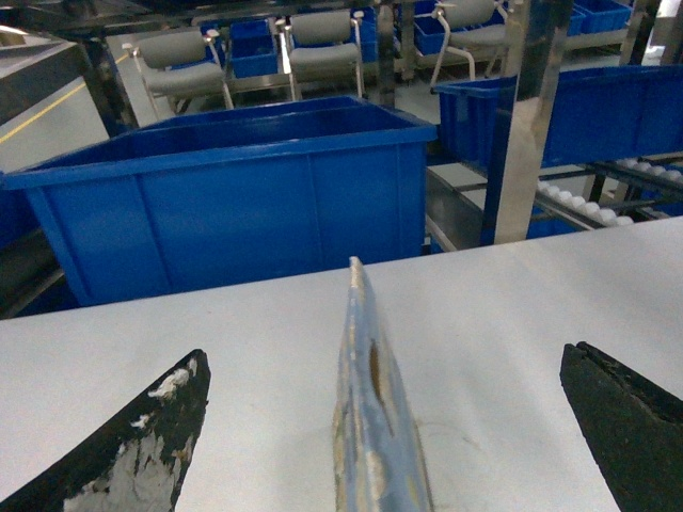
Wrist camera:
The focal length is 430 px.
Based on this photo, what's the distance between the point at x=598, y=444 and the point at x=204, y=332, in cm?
37.2 centimetres
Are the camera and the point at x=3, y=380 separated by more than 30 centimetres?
yes
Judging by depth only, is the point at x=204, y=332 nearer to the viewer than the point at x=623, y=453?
no
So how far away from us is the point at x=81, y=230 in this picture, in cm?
48.2 centimetres
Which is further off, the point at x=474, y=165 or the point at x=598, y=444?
the point at x=474, y=165
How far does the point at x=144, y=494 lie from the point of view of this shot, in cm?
7.4 centimetres
